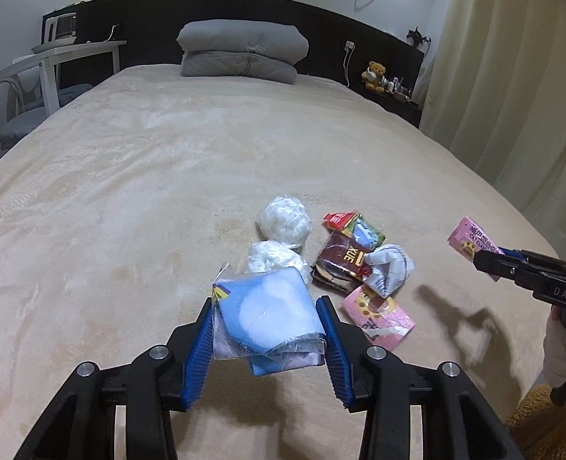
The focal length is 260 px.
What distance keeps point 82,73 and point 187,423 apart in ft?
6.588

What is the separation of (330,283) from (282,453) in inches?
6.12

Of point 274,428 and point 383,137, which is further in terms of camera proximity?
point 383,137

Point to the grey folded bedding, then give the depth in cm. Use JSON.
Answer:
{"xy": [243, 47], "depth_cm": 106.5}

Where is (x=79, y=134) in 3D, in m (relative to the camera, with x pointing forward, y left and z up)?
(0.379, 0.412, 0.202)

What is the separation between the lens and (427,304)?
235 millimetres

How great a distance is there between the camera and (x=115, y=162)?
0.316 metres

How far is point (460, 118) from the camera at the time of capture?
144.0cm

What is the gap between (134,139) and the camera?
1.268 ft

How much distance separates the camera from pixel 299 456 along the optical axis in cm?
11.8

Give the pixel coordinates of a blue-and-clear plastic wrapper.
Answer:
[268, 313]

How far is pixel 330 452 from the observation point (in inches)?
4.88

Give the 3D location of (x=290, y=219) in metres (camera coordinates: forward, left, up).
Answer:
(0.248, -0.007, 0.010)

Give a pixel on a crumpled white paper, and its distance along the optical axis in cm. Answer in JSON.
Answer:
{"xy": [387, 269], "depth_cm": 19.7}

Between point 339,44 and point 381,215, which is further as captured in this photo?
point 339,44

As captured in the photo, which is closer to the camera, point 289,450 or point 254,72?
point 289,450

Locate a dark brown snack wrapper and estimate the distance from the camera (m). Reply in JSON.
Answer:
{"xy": [342, 262], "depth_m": 0.240}

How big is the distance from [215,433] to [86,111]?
768 millimetres

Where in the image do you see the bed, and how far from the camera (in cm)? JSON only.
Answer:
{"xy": [144, 170], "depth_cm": 30.9}

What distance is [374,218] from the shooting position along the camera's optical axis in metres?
0.337

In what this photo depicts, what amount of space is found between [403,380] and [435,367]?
175 mm

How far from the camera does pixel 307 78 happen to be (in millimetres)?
1496
